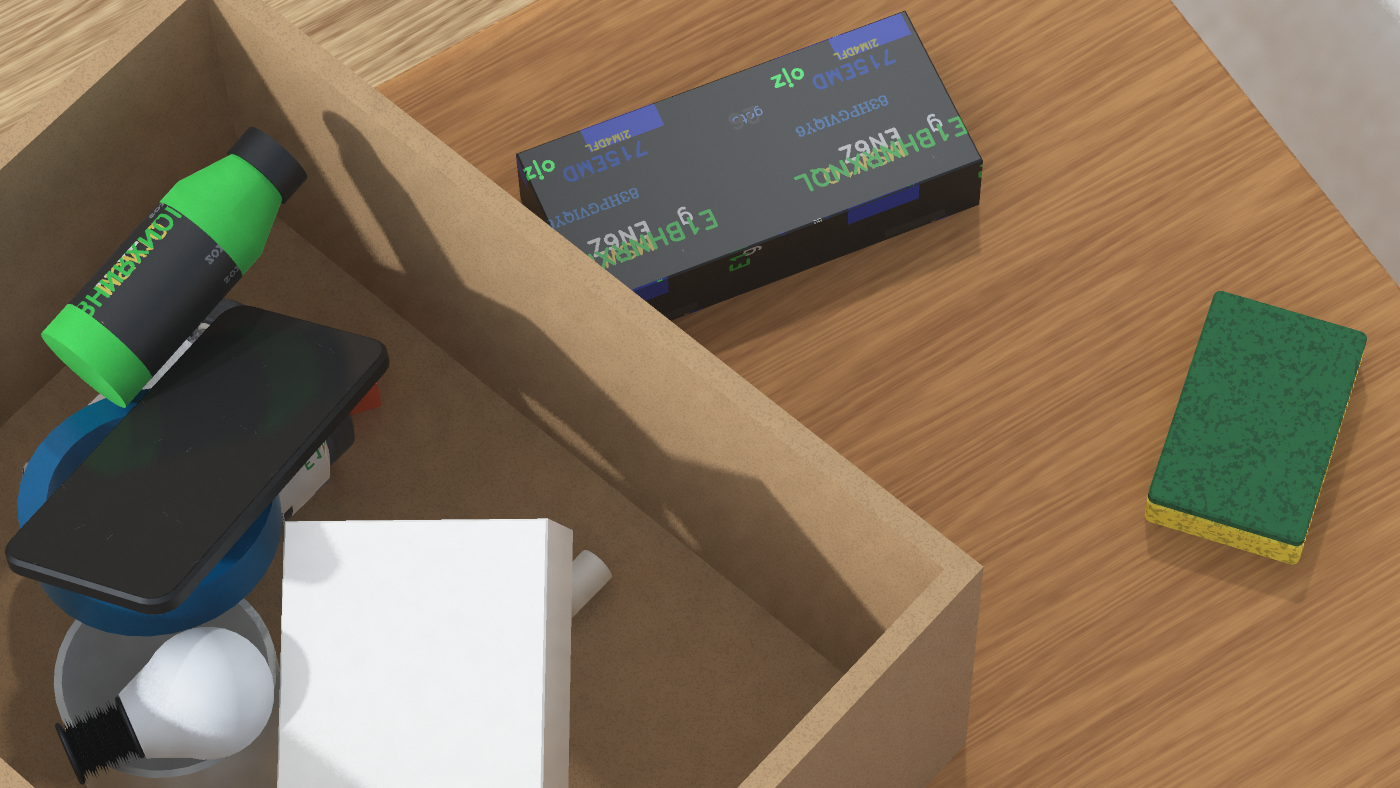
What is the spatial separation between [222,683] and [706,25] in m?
0.43

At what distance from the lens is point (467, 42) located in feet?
6.28

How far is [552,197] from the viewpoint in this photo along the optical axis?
1.83m

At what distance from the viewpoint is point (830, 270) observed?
6.109 ft

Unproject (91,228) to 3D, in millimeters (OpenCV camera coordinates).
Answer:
(-245, -67, 1785)

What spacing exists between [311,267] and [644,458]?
19.1cm

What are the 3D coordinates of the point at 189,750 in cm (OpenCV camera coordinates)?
(-18.8, 13.2, 163.3)

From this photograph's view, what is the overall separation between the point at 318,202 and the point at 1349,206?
54.2 centimetres

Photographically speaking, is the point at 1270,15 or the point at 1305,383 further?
the point at 1270,15

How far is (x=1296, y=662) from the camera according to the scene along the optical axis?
1.78 m

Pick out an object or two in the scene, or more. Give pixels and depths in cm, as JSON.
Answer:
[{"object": "phone", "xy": [197, 460], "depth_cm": 166.3}, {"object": "bulb", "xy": [180, 705], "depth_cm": 162.3}]

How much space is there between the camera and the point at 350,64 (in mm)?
2752

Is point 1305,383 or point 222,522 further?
point 1305,383

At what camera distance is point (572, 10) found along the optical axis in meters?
1.92

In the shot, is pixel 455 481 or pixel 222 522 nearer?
pixel 222 522

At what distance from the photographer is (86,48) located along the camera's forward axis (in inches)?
108.68

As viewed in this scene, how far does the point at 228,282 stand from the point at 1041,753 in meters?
0.37

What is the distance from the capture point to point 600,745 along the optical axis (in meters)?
1.76
